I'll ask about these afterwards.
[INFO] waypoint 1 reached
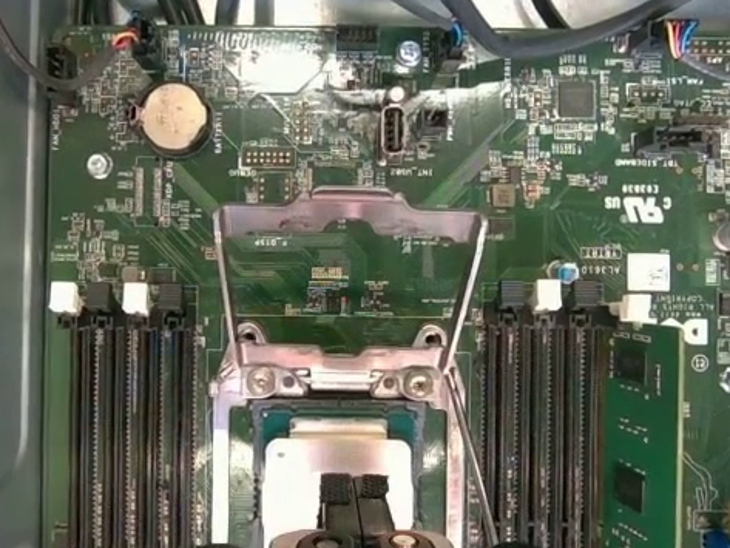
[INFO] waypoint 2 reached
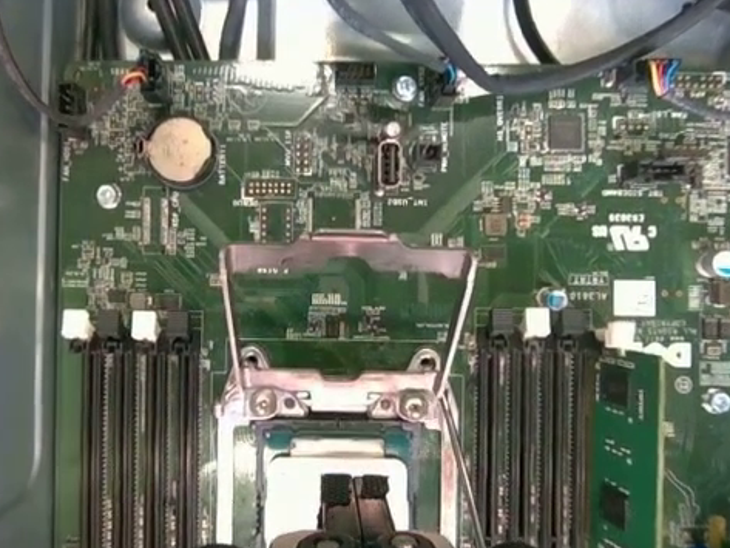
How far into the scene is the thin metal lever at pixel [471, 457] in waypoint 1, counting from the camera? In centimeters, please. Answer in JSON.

{"value_cm": 18.6}

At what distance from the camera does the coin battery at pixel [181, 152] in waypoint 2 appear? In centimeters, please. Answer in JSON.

{"value_cm": 18.6}

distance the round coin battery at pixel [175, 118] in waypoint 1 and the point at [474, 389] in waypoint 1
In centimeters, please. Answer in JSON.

{"value_cm": 12.1}

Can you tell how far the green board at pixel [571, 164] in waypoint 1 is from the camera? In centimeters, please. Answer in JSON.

{"value_cm": 19.1}

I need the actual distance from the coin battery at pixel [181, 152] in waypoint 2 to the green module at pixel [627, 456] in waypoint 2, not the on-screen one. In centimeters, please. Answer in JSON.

{"value_cm": 15.7}

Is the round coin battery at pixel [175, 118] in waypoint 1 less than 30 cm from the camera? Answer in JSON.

{"value": true}

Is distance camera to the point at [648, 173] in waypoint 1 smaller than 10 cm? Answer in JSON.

{"value": false}

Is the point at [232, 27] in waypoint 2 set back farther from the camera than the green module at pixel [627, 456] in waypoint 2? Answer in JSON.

{"value": true}

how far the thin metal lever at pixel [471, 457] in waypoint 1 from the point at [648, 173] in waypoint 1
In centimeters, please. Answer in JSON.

{"value_cm": 10.2}

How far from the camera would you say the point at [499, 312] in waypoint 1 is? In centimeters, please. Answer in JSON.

{"value_cm": 19.0}

